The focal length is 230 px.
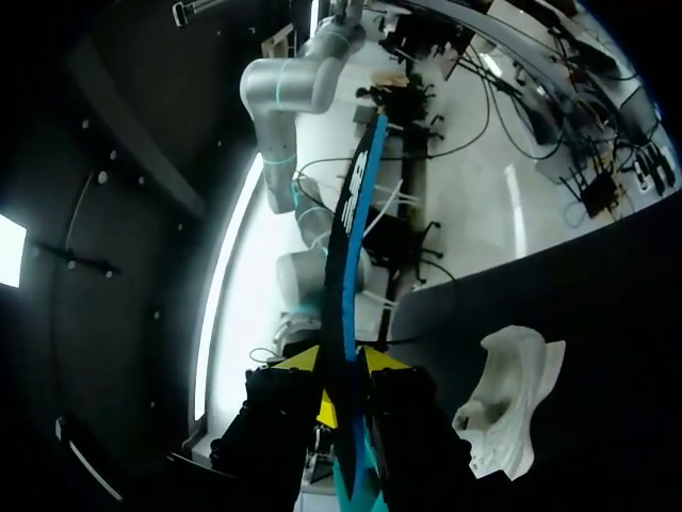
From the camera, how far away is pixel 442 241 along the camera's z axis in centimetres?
210.4

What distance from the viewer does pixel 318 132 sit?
146.49 inches

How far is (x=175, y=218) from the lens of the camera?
2.495 metres

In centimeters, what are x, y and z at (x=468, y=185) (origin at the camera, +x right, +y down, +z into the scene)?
(116.3, -70.5, 174.5)

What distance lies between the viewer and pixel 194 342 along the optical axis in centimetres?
241.1

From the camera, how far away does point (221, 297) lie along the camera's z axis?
9.910ft

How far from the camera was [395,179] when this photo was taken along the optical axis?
11.660 ft

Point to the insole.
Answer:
(348, 245)

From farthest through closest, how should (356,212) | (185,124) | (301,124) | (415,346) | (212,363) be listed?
1. (301,124)
2. (212,363)
3. (185,124)
4. (415,346)
5. (356,212)

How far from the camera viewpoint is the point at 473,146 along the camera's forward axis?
1663 millimetres

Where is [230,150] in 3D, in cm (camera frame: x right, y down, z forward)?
(-185.5, -185.9, 311.2)

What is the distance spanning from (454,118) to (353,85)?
9.901 feet

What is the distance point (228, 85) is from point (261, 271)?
316.2 centimetres

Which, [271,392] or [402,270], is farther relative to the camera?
[402,270]

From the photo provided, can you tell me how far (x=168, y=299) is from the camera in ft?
8.385

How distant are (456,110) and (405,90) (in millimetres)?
1432

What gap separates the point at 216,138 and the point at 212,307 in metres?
2.675

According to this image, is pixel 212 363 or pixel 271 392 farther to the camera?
pixel 212 363
